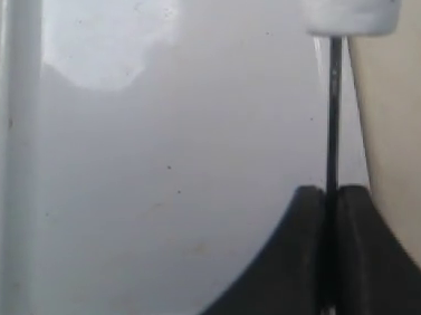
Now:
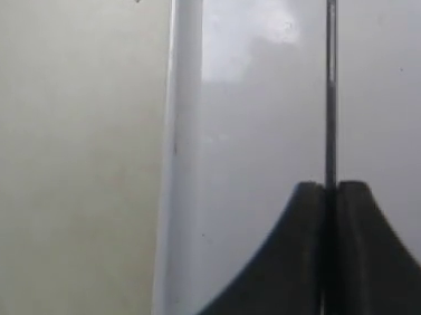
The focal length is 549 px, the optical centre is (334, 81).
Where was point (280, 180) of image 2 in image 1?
[135, 151]
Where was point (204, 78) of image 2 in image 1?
[46, 42]
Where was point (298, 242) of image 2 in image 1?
on the gripper
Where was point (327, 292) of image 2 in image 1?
on the gripper
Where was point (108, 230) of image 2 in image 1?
out of view
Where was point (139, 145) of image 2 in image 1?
out of view
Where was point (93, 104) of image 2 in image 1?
out of view
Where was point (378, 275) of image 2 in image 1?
on the gripper
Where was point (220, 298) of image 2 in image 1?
on the gripper
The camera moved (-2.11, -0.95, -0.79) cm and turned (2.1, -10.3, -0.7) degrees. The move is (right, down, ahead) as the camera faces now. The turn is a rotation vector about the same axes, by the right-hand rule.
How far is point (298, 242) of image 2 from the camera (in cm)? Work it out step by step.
Same point in image 1: it moves with the camera, so can't triangulate
Depth ≈ 9.1 cm
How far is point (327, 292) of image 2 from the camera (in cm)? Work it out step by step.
Same point in image 1: it moves with the camera, so can't triangulate
Depth ≈ 11.0 cm
